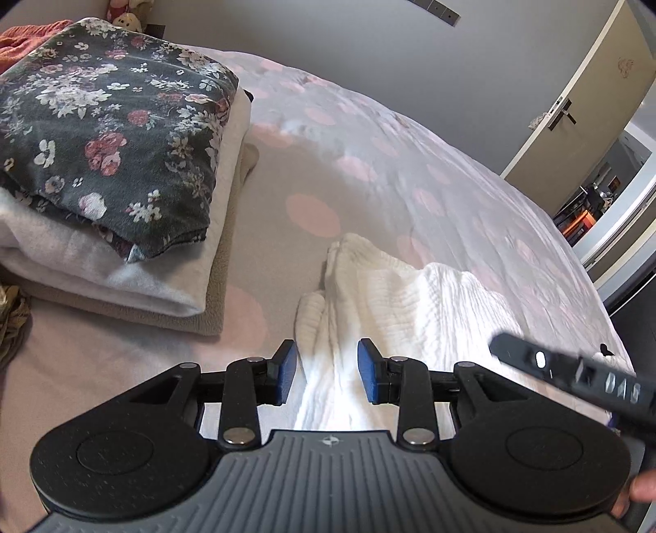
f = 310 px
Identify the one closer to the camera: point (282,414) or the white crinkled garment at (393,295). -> point (282,414)
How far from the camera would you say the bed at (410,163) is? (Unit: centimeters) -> 61.9 cm
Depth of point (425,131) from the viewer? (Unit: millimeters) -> 909 mm
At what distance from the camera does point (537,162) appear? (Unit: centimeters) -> 155.5 cm
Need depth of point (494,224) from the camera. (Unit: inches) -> 25.0 in
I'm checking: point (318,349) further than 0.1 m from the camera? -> yes
